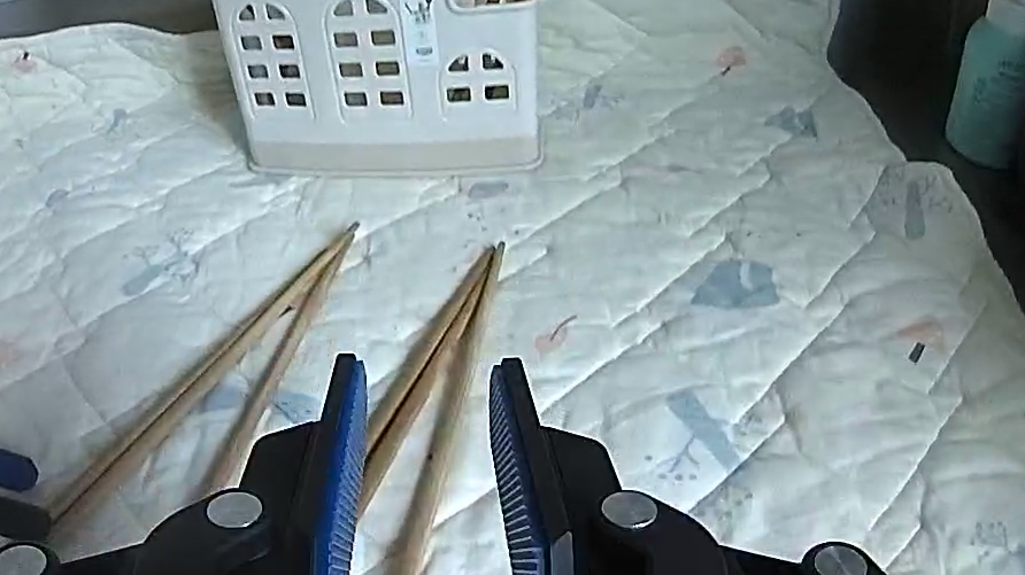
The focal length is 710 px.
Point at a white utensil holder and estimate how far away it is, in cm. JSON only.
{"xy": [367, 64], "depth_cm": 40.6}
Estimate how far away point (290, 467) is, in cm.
9.1
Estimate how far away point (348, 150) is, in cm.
44.3
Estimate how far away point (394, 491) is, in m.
0.256
